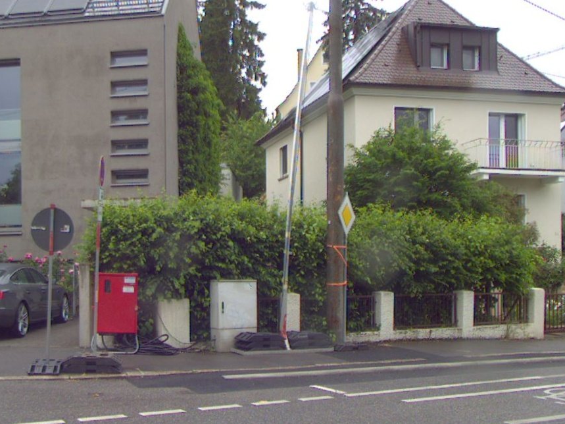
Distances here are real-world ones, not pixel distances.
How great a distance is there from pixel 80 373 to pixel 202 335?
3.31m

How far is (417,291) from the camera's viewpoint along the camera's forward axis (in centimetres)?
1523

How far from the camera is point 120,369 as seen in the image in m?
8.43

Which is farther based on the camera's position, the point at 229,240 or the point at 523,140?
the point at 523,140

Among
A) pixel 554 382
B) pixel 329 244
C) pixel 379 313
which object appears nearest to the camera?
pixel 554 382

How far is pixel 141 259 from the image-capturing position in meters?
11.1

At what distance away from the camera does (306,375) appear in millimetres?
9205

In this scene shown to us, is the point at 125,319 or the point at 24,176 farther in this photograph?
the point at 24,176

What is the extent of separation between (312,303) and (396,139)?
847 cm

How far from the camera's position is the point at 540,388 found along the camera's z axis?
893cm

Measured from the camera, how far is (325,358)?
10.5 meters

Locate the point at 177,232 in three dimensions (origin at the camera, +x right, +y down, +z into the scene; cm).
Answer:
(-190, 35, 1166)

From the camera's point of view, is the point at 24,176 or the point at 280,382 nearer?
the point at 280,382

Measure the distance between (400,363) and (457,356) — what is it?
137cm

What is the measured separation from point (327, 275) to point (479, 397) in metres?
5.08

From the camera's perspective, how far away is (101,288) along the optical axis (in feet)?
33.8

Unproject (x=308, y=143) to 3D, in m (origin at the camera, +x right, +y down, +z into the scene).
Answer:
(1.01, -2.78, 28.45)

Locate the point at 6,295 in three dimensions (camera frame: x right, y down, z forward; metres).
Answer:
(-5.00, 1.44, 11.12)

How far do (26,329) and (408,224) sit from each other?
8342mm

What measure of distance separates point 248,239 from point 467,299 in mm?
5922

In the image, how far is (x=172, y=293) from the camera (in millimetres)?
11135

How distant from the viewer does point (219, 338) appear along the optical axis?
11.2 m

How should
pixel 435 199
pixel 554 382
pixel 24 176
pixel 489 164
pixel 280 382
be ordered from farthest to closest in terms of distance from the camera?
pixel 489 164 > pixel 435 199 > pixel 24 176 > pixel 554 382 > pixel 280 382
